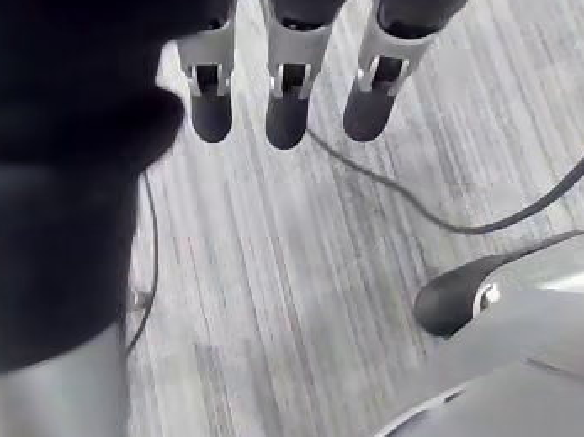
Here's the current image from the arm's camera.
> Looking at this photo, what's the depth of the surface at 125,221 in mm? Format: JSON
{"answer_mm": 64}
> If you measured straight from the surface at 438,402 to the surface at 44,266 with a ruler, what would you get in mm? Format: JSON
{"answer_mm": 148}
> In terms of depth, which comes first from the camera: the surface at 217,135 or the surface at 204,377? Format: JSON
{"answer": "surface at 217,135"}
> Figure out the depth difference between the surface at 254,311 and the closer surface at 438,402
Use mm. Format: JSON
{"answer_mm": 479}
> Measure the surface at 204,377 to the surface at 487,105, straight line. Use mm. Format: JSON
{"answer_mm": 469}
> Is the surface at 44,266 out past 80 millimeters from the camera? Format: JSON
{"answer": false}
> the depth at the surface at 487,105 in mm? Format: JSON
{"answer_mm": 585}
